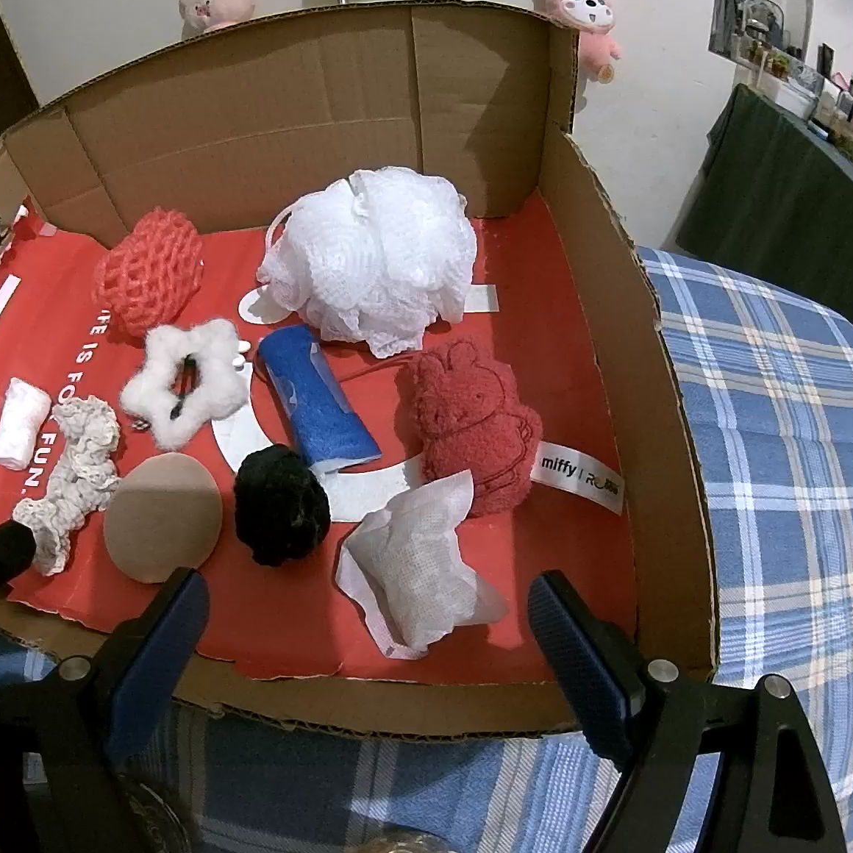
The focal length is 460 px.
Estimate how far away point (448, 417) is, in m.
0.15
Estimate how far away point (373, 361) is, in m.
0.20
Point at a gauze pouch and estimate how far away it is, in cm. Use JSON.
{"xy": [420, 571], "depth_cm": 13.2}
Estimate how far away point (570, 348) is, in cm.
17.1
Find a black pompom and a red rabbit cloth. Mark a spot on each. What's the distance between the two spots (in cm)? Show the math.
Black pompom: at (281, 505), depth ≈ 14.1 cm
Red rabbit cloth: at (468, 420), depth ≈ 14.7 cm
Difference across the image ≈ 6.7 cm
Depth difference = 14.7 - 14.1 = 0.6 cm
Total distance = √(difference across the image² + depth difference²) = √(6.7² + 0.6²) = 6.7 cm
